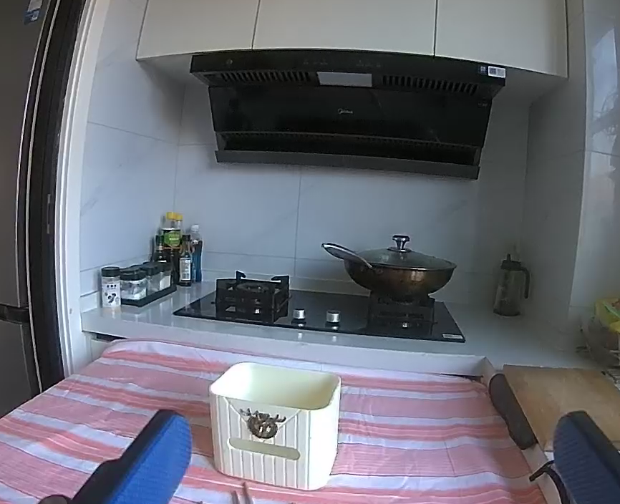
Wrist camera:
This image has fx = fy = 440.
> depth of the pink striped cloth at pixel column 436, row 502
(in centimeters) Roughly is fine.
It's about 48 centimetres away.
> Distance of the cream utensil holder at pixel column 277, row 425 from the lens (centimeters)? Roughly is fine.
That's 51 centimetres.
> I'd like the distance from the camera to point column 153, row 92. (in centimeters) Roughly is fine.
That's 134 centimetres.
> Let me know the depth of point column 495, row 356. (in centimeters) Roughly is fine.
Depth: 91 centimetres.
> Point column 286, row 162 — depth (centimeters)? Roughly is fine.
150 centimetres.
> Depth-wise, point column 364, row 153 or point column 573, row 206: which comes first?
Point column 573, row 206 is closest.
